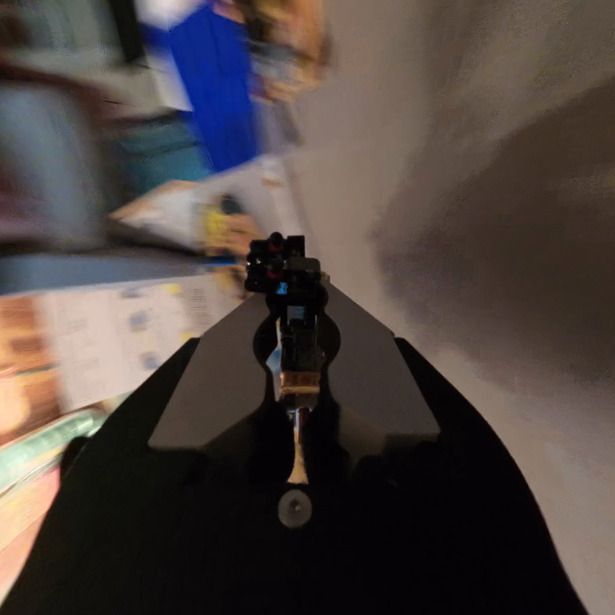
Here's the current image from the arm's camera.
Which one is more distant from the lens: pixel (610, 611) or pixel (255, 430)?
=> Pixel (610, 611) is further away.
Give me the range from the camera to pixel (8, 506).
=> Approximately 1.92 metres.
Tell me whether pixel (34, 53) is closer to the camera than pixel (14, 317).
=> no
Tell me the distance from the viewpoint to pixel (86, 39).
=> It's roughly 3.81 metres from the lens.
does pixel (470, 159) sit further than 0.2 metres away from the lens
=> no
